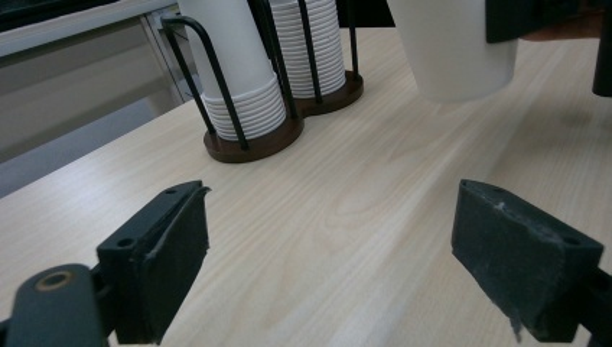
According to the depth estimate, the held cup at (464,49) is 163 mm from the camera.
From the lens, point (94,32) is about 1266 mm away.
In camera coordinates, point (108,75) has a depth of 1356 mm.
